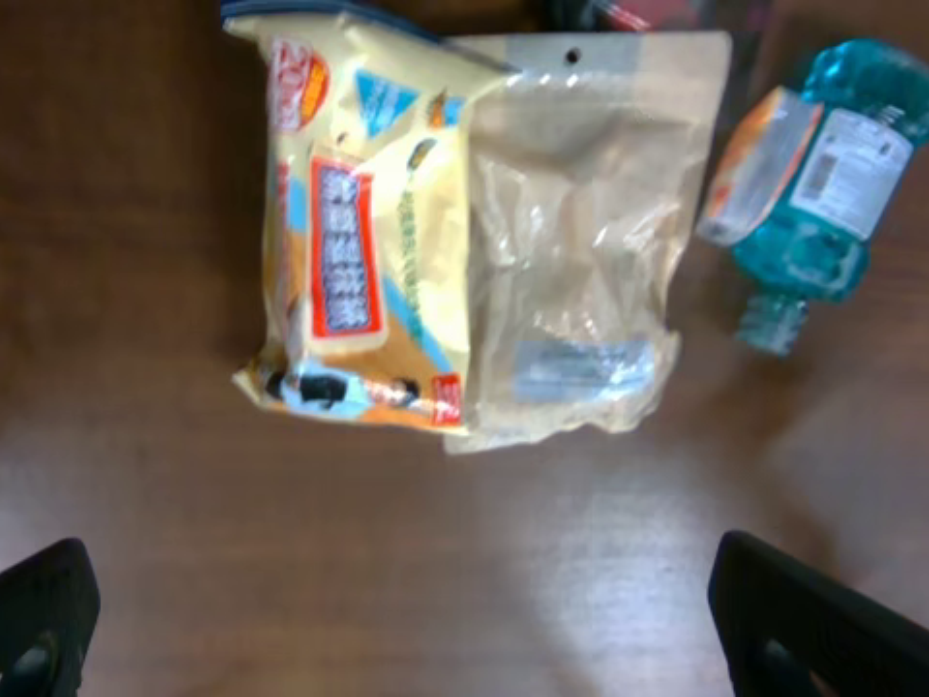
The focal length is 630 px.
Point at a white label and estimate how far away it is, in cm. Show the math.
Pixel: (860, 155)
Edges: (828, 221), (876, 122)
Size in pixels = √((876 − 828)² + (221 − 122)²) = 110 px
Real size ≈ 5.9 cm
Distance from the camera = focal length × real size ÷ size in pixels = 630 × 5.9 ÷ 110 = 33.8 cm
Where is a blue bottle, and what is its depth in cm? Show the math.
Pixel: (877, 93)
Edges: (745, 339), (894, 48)
Size in pixels = √((894 − 745)² + (339 − 48)²) = 327 px
Real size ≈ 17.5 cm
Distance from the camera = focal length × real size ÷ size in pixels = 630 × 17.5 ÷ 327 = 33.7 cm
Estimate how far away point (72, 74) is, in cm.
31.3
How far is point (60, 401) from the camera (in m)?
0.34
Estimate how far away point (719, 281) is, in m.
0.39
